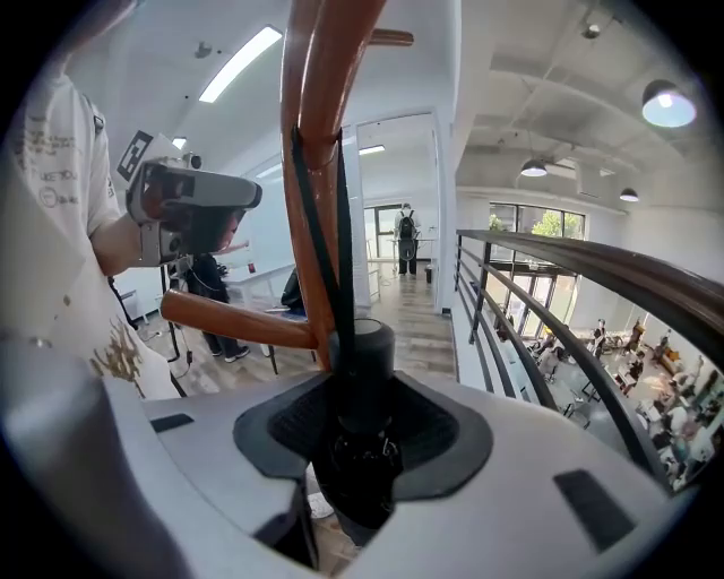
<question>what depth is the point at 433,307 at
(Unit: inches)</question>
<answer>Depth: 88.7 inches.</answer>
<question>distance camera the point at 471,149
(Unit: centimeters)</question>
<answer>It's 323.3 centimeters away.</answer>
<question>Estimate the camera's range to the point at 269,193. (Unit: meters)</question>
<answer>Around 2.402 meters.</answer>
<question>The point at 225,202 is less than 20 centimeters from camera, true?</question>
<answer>yes</answer>
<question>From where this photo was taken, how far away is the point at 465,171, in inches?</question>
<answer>Its depth is about 138.5 inches.</answer>
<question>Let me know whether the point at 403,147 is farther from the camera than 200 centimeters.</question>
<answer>yes</answer>
